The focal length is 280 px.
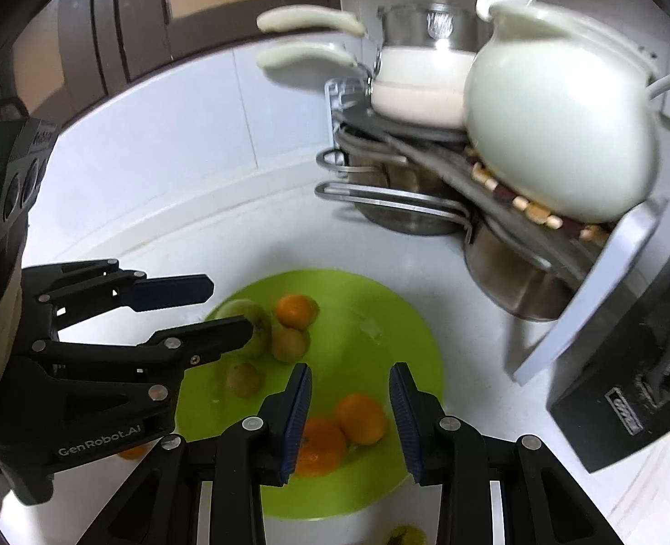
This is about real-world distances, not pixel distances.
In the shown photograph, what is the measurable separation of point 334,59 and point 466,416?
39.4 centimetres

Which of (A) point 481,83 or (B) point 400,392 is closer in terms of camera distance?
(B) point 400,392

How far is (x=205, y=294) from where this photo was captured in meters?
0.16

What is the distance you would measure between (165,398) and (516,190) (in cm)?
21.1

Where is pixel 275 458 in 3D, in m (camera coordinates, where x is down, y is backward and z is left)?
(0.051, -0.065, 0.017)

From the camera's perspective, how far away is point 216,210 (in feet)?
1.37

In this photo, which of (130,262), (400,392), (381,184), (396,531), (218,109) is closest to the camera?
(400,392)

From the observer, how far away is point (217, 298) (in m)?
0.29

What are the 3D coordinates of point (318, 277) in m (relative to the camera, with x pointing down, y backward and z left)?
(0.005, -0.273, 0.016)

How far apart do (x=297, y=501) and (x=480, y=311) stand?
0.23m

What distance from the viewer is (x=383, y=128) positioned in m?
0.26

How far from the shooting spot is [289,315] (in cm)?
23.2

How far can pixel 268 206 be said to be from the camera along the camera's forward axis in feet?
1.36

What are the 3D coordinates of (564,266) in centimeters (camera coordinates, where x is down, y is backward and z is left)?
(-0.6, -11.8, -12.7)

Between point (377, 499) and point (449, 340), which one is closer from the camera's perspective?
point (377, 499)

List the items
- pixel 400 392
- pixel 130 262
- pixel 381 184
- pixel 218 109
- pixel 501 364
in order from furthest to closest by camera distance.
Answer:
pixel 130 262, pixel 218 109, pixel 381 184, pixel 501 364, pixel 400 392

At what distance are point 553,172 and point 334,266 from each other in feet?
0.77

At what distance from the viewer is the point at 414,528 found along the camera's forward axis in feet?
0.37

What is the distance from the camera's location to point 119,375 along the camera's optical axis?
0.07m

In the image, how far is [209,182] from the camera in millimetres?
395

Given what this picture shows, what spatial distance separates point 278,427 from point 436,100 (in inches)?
10.85

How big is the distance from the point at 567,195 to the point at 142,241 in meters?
0.53

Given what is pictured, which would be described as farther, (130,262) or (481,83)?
(130,262)
